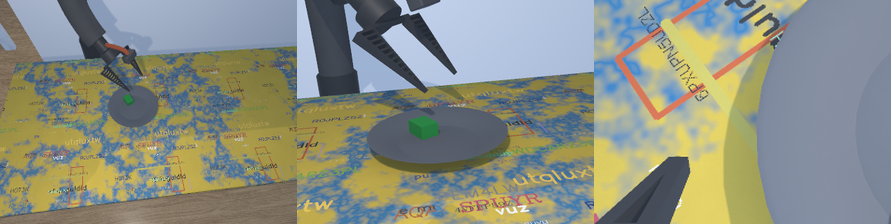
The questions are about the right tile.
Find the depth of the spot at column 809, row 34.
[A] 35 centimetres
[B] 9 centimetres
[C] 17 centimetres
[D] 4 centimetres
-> [C] 17 centimetres
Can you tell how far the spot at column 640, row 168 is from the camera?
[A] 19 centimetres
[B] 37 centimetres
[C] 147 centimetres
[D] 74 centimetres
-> [A] 19 centimetres
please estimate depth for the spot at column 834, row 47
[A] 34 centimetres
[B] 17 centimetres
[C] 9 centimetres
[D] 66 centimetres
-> [B] 17 centimetres
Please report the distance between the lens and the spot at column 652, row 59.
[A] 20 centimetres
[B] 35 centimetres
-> [A] 20 centimetres
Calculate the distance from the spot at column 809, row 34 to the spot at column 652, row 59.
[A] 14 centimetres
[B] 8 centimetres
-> [B] 8 centimetres
